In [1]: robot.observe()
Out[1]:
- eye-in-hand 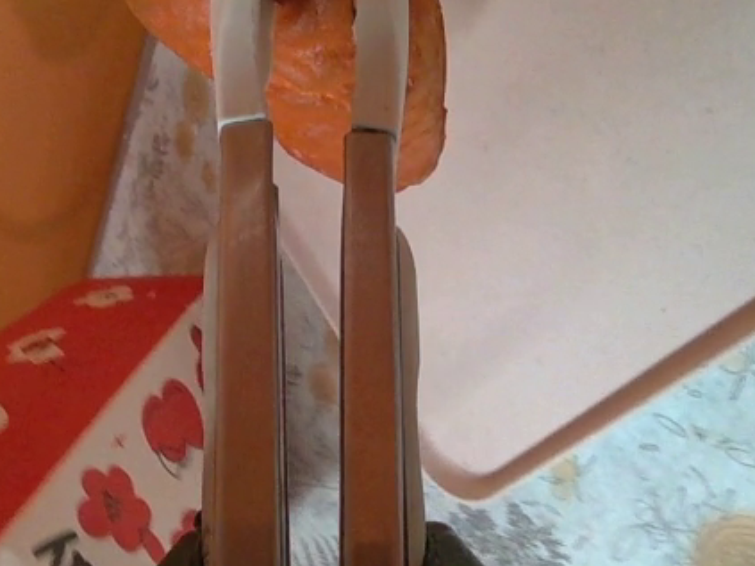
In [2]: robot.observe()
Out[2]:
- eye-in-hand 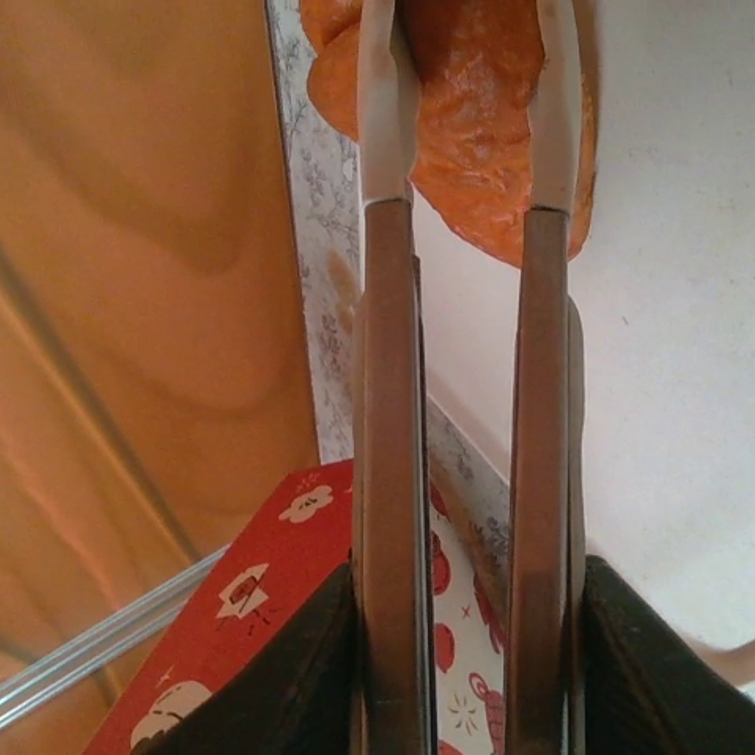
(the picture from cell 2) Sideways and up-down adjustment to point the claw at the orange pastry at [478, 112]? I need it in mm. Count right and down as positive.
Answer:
[3, -65]
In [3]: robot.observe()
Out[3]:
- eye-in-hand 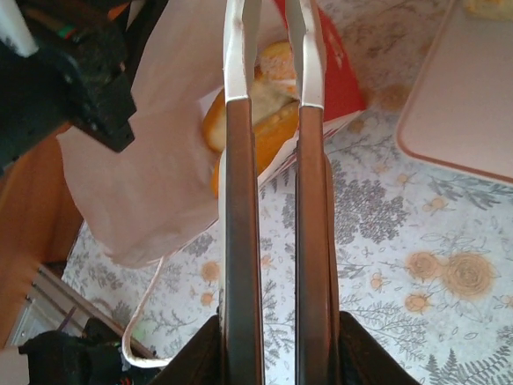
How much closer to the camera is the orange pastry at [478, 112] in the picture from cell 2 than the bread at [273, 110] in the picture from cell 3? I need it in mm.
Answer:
263
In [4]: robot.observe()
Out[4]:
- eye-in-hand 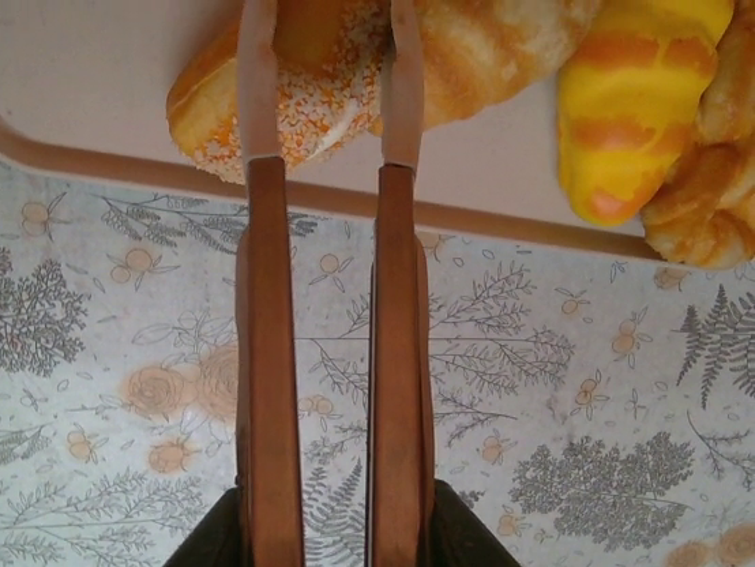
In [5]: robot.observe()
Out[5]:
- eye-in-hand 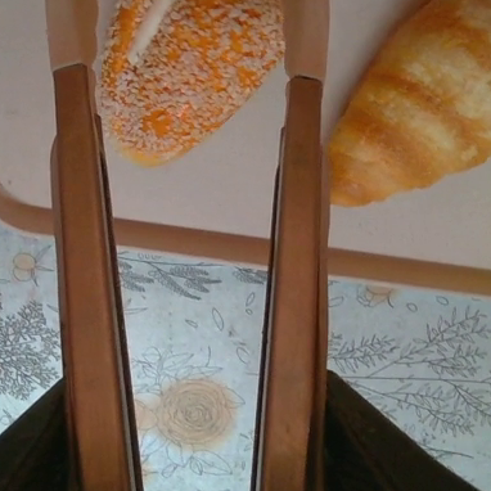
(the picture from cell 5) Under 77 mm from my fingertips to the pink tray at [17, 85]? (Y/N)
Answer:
N
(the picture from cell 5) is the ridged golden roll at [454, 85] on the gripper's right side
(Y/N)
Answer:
Y
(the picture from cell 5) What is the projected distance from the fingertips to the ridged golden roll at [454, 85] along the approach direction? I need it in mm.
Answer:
117
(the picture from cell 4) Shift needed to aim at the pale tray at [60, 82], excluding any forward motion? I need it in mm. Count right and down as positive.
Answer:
[-108, -66]
